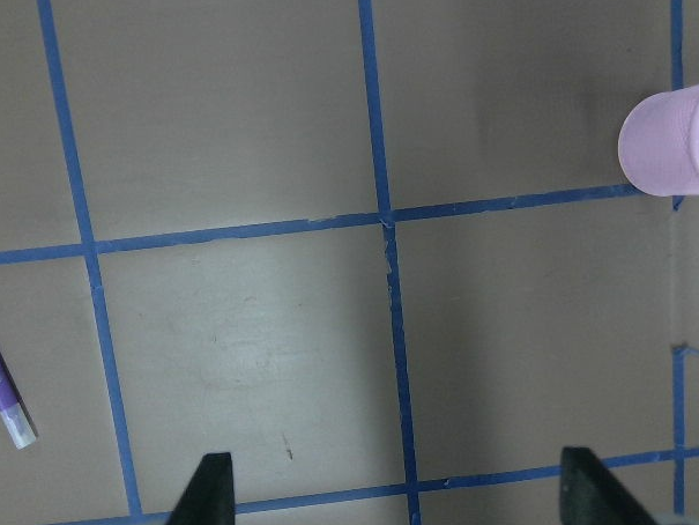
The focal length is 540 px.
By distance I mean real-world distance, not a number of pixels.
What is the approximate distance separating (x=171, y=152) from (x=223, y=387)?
0.646ft

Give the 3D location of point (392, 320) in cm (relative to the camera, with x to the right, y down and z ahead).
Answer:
(3.6, 4.9, 44.7)

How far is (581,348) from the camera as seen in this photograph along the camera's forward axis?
456 mm

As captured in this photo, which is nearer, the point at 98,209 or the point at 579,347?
the point at 98,209

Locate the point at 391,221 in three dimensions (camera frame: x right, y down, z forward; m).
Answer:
(0.034, -0.033, 0.435)

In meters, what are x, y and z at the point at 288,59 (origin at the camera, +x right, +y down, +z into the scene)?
(-0.047, -0.156, 0.415)

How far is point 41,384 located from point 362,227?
0.297 meters

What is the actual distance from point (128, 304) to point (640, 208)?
42.7cm

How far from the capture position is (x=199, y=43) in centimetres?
41.1

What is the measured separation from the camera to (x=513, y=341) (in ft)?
1.487

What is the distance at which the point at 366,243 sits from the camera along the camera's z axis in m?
0.437

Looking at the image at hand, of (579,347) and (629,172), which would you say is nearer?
(629,172)

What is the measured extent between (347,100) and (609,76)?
8.22 inches

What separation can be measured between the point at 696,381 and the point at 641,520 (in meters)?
0.433

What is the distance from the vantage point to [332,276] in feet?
1.444

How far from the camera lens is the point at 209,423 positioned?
1.491ft

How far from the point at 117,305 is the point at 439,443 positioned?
0.969ft

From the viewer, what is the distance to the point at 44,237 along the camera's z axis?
16.84 inches

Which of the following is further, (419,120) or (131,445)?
(131,445)

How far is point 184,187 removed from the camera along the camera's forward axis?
42.6cm

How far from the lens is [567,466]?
139 mm
